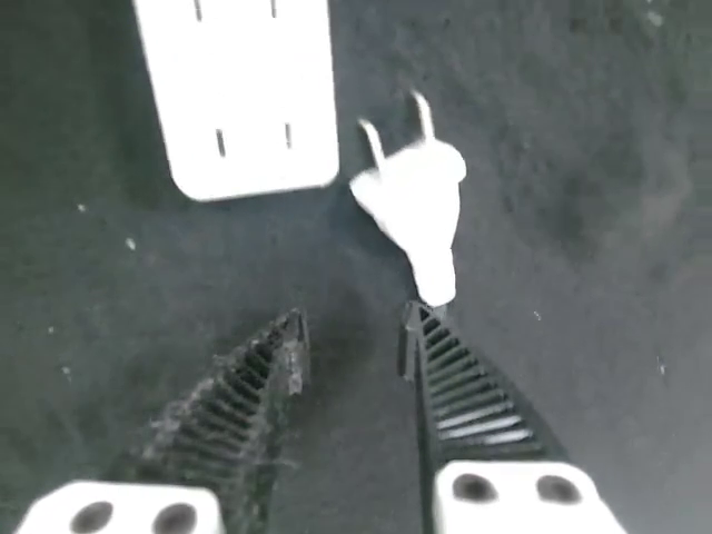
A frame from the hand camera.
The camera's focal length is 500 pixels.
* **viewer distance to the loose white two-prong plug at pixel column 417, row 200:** 4.8 inches
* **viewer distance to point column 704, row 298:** 7.3 inches
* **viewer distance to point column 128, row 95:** 3.8 inches
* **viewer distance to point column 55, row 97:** 3.7 inches
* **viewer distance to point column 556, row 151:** 5.3 inches
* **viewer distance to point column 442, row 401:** 3.8 inches
